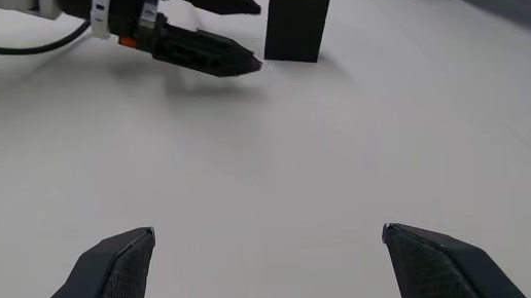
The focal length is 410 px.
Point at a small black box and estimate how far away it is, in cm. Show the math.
Pixel: (299, 4)
Edges: (268, 19), (324, 24)
Apparent size = √((324 − 268)² + (24 − 19)²) = 56 px
Real size ≈ 4.2 cm
Distance from the camera = focal length × real size / apparent size = 410 × 4.2 / 56 = 30.8 cm
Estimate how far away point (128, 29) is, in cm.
26.9
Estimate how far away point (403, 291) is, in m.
0.10
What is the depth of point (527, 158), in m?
0.26
